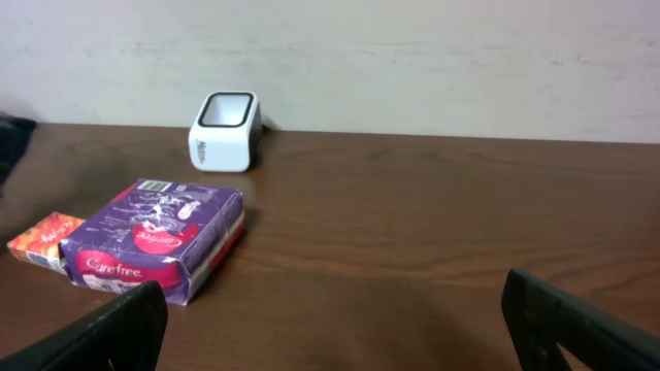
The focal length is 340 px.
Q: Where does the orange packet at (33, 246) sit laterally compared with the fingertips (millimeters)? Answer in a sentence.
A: The lateral offset of the orange packet at (33, 246) from the gripper fingertips is 277 mm to the left.
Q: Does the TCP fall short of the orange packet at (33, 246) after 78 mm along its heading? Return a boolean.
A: True
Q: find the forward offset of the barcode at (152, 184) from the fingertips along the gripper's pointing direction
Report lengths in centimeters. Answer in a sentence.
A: Only counting the approach direction, the barcode at (152, 184) is forward of the fingertip plane by 24.6 cm.
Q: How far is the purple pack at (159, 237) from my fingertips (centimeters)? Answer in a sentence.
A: The distance separating the purple pack at (159, 237) from the fingertips is 23.3 cm.
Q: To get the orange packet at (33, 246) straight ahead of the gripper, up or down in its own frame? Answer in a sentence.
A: To aim directly at the orange packet at (33, 246), the end effector must shift, in its own frame, down.
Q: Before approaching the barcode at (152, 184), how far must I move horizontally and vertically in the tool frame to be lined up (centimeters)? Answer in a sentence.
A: The alignment correction needed for the barcode at (152, 184) in the gripper's own frame is 18.6 cm to the left and 7.6 cm down.
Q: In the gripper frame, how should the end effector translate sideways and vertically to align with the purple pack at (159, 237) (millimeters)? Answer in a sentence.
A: The sideways and vertical offset from the gripper's axis to the purple pack at (159, 237) is 142 mm to the left and 86 mm down.
